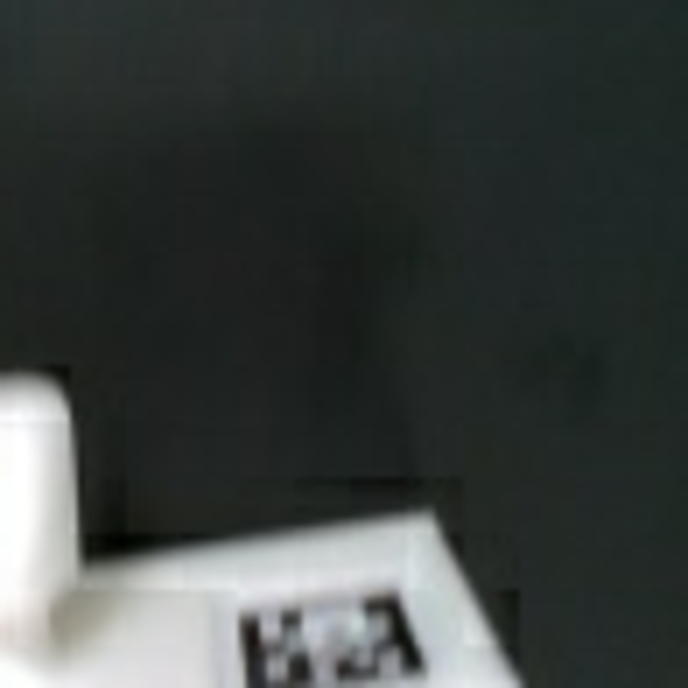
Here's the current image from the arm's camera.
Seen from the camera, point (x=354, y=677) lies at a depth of 12 centimeters.
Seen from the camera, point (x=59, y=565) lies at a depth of 13 centimeters.
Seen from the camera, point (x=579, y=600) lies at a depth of 16 centimeters.
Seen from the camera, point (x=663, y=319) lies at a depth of 16 centimeters.
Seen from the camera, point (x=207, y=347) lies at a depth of 15 centimeters.
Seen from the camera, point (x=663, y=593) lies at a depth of 16 centimeters.
